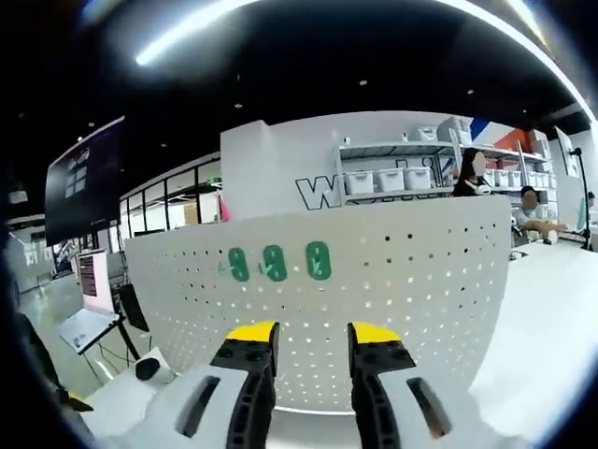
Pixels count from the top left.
camera range to the pegboard seen at 392,281 - 20.6 centimetres
farther target (the spot at pixel 401,230, the spot at pixel 250,228) - the spot at pixel 250,228
the spot at pixel 320,184 z distance from camera - 267.5 centimetres
est. distance the pegboard seen at 392,281 to the spot at pixel 401,230 - 5.8 centimetres
estimated depth of the spot at pixel 143,202 - 386.2 centimetres
shallower of the spot at pixel 439,268 and the spot at pixel 211,345 - the spot at pixel 439,268
est. distance the spot at pixel 439,268 to the spot at pixel 320,184 - 257.0 centimetres
the spot at pixel 228,274 camera distance - 24.4 centimetres
